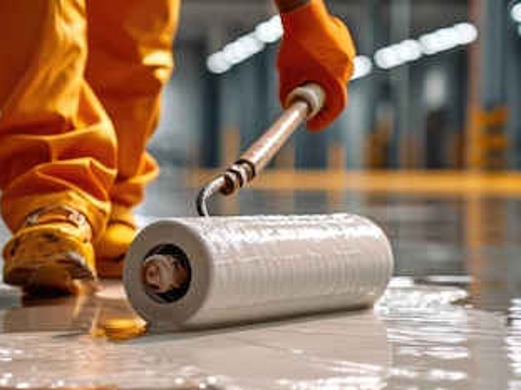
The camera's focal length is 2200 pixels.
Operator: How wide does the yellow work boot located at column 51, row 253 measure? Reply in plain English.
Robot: The yellow work boot located at column 51, row 253 is roughly 0.10m across.
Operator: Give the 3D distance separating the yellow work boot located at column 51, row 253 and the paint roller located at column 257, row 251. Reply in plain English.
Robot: The distance of the yellow work boot located at column 51, row 253 from the paint roller located at column 257, row 251 is about 0.35m.
